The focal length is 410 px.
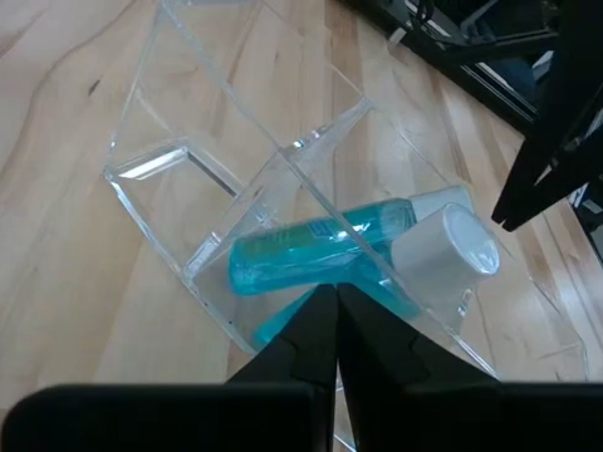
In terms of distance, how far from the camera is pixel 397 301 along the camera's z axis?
122 mm

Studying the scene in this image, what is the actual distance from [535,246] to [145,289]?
37.6cm

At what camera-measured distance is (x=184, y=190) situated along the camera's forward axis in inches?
7.47

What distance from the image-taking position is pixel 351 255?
136 millimetres

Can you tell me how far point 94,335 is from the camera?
134 millimetres

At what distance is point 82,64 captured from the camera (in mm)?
195

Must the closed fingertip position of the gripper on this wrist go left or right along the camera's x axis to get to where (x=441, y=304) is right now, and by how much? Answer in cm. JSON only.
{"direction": "right", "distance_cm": 2.9}

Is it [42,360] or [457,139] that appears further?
[457,139]

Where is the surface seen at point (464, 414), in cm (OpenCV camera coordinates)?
(1.7, 1.9, 4.1)

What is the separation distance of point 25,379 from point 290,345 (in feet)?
0.316

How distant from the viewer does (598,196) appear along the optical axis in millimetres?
682

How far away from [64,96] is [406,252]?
6.44 inches

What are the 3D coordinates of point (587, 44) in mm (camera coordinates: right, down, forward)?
(82, -52, 116)

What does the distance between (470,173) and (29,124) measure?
363mm

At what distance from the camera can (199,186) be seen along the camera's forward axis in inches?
7.71

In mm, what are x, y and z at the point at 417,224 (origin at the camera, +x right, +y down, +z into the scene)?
(32, 0, 113)

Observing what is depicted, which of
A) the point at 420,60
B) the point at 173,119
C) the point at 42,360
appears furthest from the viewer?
the point at 420,60

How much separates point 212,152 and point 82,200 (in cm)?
7.4

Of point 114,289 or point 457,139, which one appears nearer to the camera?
point 114,289

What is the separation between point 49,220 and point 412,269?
128 mm

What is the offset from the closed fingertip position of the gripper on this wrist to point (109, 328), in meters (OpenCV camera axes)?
(-0.076, 0.015, 0.029)

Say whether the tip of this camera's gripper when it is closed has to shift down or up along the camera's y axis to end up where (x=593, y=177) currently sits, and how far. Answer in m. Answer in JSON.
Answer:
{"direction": "up", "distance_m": 0.035}

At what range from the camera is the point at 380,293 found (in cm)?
12.8

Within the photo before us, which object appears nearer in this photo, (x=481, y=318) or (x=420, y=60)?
(x=481, y=318)

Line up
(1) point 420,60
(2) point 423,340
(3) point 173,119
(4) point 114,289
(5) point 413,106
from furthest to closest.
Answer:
(1) point 420,60 > (5) point 413,106 > (3) point 173,119 > (4) point 114,289 > (2) point 423,340

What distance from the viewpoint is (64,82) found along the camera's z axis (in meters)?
0.184

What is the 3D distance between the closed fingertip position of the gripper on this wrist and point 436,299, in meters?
0.027
